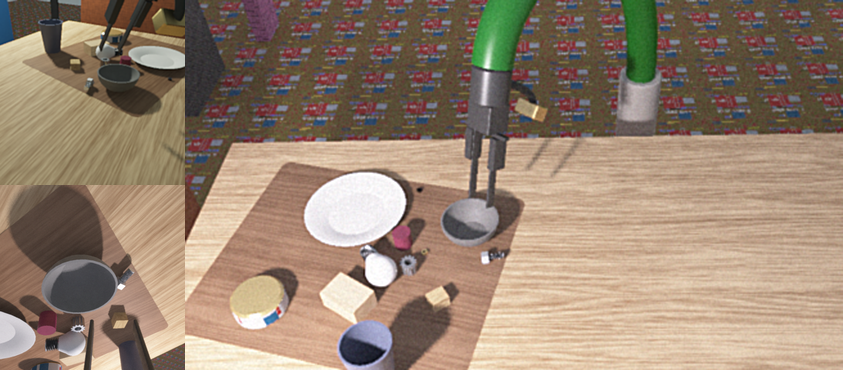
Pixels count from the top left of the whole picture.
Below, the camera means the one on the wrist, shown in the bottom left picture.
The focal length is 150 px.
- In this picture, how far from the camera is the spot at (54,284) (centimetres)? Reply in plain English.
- The depth of the spot at (54,284) is 21.9 cm.
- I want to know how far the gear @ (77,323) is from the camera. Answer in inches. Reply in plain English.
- The gear @ (77,323) sits 11.4 in from the camera.
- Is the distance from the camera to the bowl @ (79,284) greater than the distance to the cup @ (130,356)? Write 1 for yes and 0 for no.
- 0
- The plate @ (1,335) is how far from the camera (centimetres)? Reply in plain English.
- The depth of the plate @ (1,335) is 30.4 cm.
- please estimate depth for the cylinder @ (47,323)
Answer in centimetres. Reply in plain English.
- The distance between the lens and the cylinder @ (47,323) is 25.9 cm.
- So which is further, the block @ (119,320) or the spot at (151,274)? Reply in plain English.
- In terms of distance to the camera, between the block @ (119,320) and the spot at (151,274) the larger belongs to the block @ (119,320).
